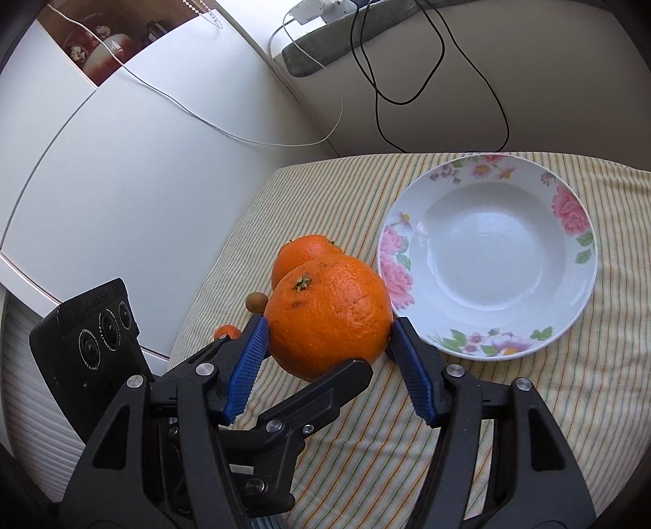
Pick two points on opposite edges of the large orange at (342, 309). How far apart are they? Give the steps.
Physical size: about 5.7 cm
Edge pixels: (269, 332), (388, 296)
Size in the image = sqrt((388 - 269)^2 + (332 - 296)^2) = 124 px
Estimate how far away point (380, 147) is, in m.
0.515
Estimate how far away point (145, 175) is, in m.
0.310
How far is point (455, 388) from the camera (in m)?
0.063
